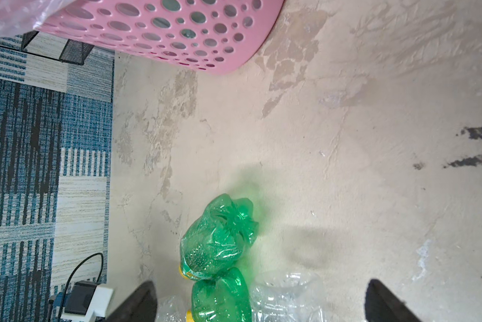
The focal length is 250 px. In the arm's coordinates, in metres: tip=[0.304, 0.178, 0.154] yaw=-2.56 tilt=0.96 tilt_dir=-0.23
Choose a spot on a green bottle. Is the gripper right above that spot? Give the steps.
Green bottle: at (218, 237)
Spot straight below the gripper: (382, 244)
Offset right in the picture ≈ -0.125 m
Offset up in the picture ≈ -0.001 m
Picture right, in the arm's axes = (cos(yaw), sin(yaw)) = (cos(-2.56), sin(-2.56)) = (-0.836, -0.549)
Picture up, in the arm's axes = (-sin(yaw), cos(yaw)) = (0.549, -0.836)
Move = offset right × picture right + offset up × picture up = -0.125 × (-0.836, -0.549) + (-0.001) × (0.549, -0.836) = (0.104, 0.069) m
New position = tip + move = (0.304, 0.178) + (0.104, 0.069) = (0.408, 0.247) m
Length of the move = √(0.104² + 0.069²) = 0.125 m
Lined up (within 0.02 m)? 0.125 ≥ 0.02, so no
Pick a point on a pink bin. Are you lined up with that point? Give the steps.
Pink bin: at (186, 6)
Spot straight below the gripper: (382, 244)
Offset right in the picture ≈ -0.105 m
Offset up in the picture ≈ 0.185 m
Picture right, in the arm's axes = (cos(yaw), sin(yaw)) = (cos(-2.56), sin(-2.56)) = (-0.836, -0.549)
Picture up, in the arm's axes = (-sin(yaw), cos(yaw)) = (0.549, -0.836)
Move = offset right × picture right + offset up × picture up = -0.105 × (-0.836, -0.549) + 0.185 × (0.549, -0.836) = (0.189, -0.097) m
New position = tip + move = (0.304, 0.178) + (0.189, -0.097) = (0.493, 0.081) m
Length of the move = √(0.189² + (-0.097)²) = 0.212 m
Lined up (within 0.02 m)? 0.212 ≥ 0.02, so no
